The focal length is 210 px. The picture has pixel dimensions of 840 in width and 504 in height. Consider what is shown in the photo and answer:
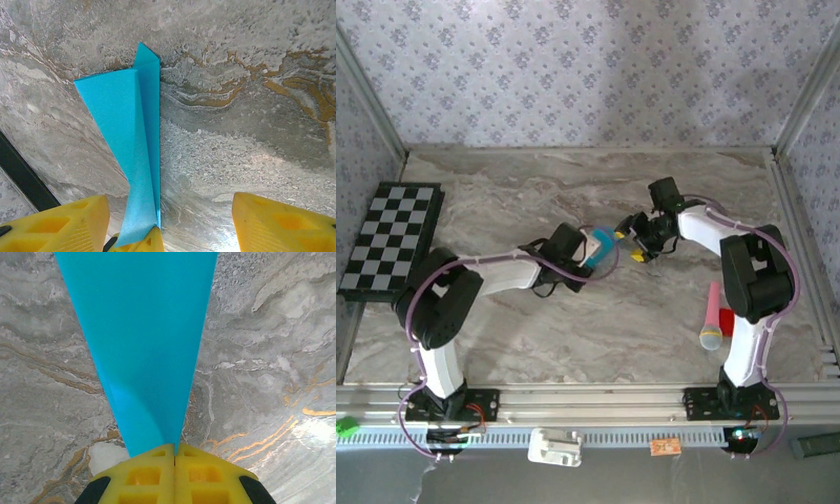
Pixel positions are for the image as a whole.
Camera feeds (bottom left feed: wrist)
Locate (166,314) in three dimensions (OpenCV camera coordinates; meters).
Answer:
(-0.002, -0.033, 0.106)

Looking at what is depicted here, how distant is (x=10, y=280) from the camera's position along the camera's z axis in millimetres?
107

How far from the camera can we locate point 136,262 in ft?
0.356

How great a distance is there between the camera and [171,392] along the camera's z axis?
10.4 cm

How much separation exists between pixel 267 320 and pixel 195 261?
5.2 cm

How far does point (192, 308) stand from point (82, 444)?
9.0 cm

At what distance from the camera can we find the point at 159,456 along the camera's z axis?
0.076 metres

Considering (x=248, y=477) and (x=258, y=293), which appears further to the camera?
(x=258, y=293)

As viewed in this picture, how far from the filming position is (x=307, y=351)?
11.2cm

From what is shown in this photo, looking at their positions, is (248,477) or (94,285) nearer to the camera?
(248,477)

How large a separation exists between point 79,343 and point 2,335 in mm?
39

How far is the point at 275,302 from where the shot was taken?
0.114 metres

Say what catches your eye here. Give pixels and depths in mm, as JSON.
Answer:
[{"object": "paper", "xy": [141, 342], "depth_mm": 106}]

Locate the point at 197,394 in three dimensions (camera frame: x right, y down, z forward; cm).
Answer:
(1.4, 0.9, 10.7)

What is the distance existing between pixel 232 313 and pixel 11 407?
4.88 inches

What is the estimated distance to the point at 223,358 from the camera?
0.359 ft

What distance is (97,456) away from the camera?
101 mm
